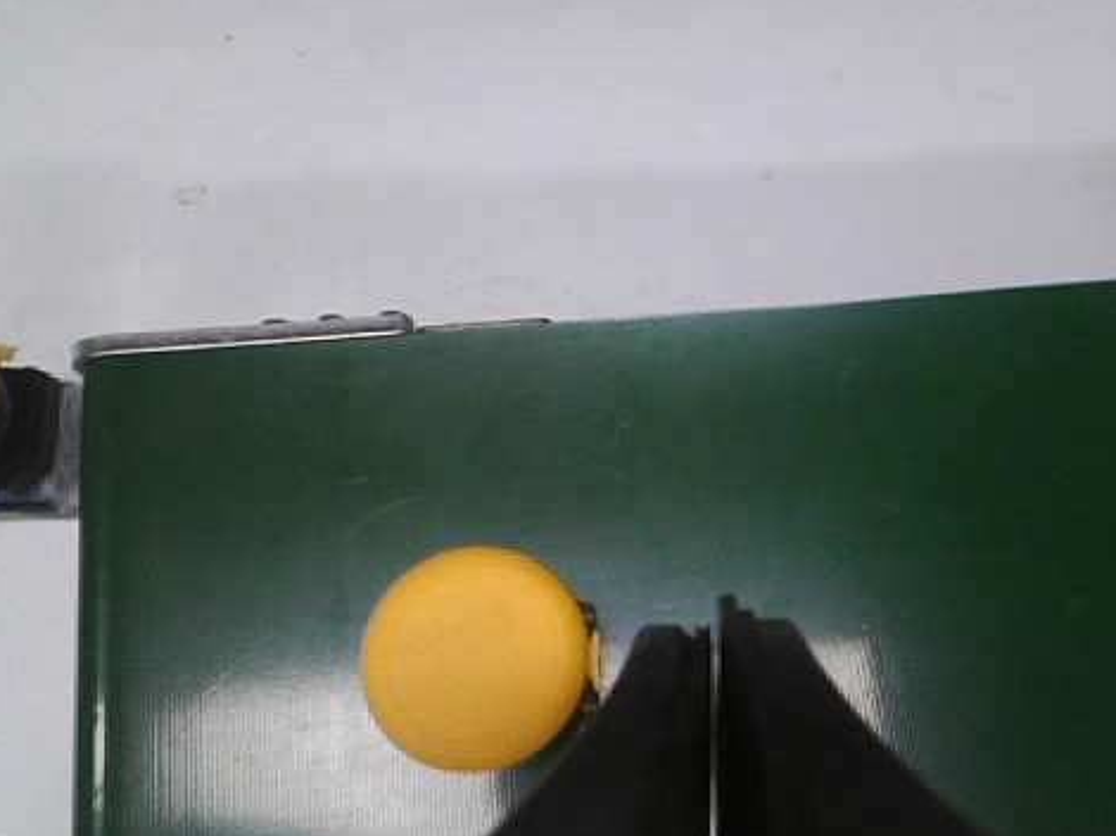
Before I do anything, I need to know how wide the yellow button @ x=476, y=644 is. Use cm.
~4.3 cm
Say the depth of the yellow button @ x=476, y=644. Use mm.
~221 mm
